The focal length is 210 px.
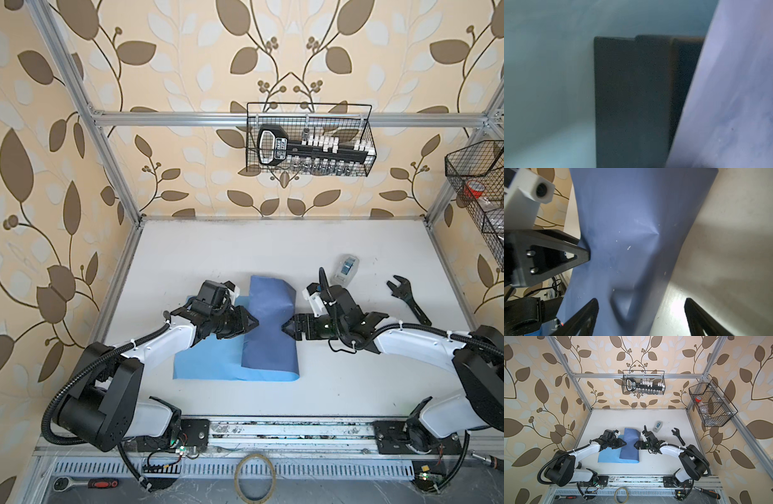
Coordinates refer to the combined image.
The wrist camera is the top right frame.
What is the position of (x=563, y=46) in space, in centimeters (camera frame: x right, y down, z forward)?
(-3.9, -1.9, 12.2)

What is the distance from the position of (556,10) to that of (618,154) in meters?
0.075

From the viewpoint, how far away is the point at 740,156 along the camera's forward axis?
0.099 meters

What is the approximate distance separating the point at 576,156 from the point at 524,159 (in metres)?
0.026

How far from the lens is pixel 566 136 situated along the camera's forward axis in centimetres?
13.3

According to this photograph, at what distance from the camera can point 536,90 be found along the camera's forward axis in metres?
0.121

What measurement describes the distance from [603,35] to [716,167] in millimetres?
92

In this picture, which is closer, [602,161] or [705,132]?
[705,132]

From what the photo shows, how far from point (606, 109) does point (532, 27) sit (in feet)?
0.172

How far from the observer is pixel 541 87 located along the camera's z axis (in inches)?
4.78

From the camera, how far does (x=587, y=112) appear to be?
13.6 centimetres

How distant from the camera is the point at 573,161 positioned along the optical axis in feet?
0.452

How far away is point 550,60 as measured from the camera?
12.1cm

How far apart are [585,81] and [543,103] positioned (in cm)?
2.3

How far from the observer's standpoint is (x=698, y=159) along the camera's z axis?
0.082 meters

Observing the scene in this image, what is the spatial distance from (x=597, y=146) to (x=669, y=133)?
76 millimetres

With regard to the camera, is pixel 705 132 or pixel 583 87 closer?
pixel 705 132

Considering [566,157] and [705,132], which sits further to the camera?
[566,157]

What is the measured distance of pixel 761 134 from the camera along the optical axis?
10.6 centimetres

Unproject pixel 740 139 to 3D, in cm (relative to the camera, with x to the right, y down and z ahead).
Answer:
(4.8, 2.4, 9.5)

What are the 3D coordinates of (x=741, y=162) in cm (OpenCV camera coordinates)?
(5.1, 3.6, 10.0)
